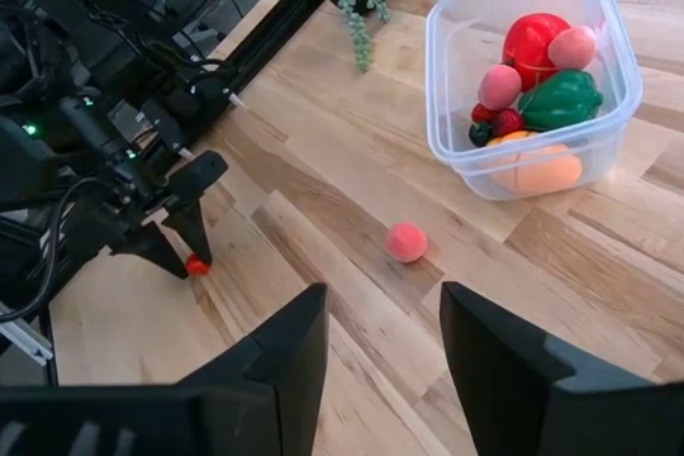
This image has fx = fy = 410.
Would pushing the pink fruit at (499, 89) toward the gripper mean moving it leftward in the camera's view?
Yes.

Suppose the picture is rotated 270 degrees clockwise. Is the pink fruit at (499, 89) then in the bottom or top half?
Top.

